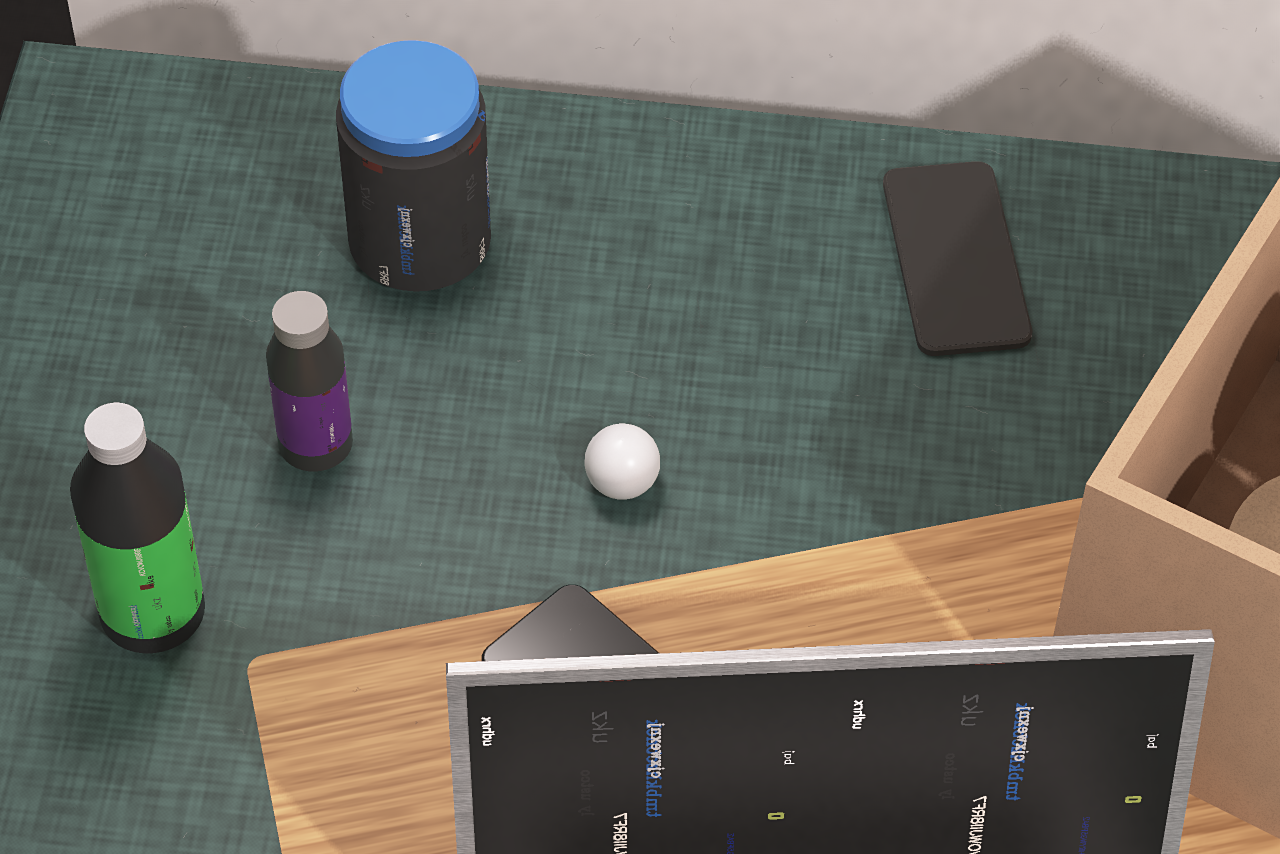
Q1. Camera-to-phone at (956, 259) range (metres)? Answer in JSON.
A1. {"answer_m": 1.90}

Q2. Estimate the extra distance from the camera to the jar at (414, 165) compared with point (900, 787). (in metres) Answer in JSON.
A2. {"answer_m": 0.25}

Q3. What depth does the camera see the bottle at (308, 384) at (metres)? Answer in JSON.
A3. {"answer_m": 1.75}

